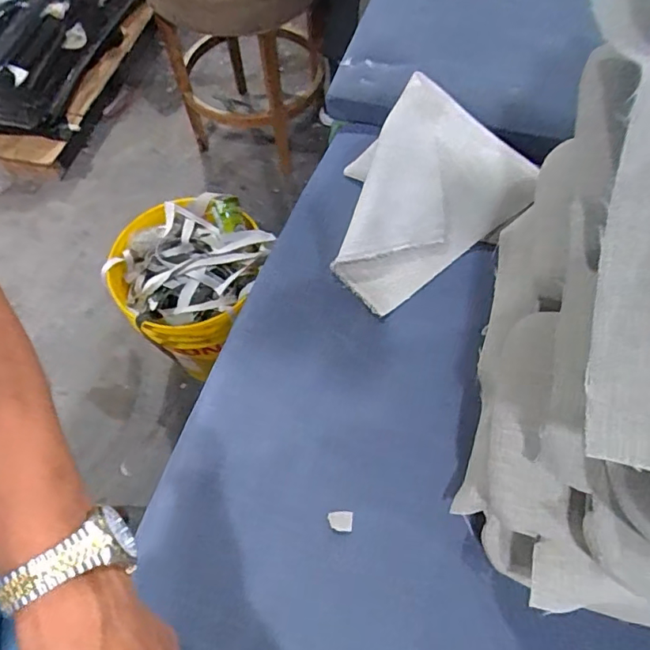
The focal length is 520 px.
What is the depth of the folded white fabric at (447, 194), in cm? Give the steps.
Opposite edges: (482, 124), (347, 288)
Actual span ≈ 23.9 cm
Span in the image = √((482 - 347)² + (288 - 124)²) = 212 px
Depth = focal length · actual span / span in the image = 520 · 23.9 / 212 = 58.6 cm
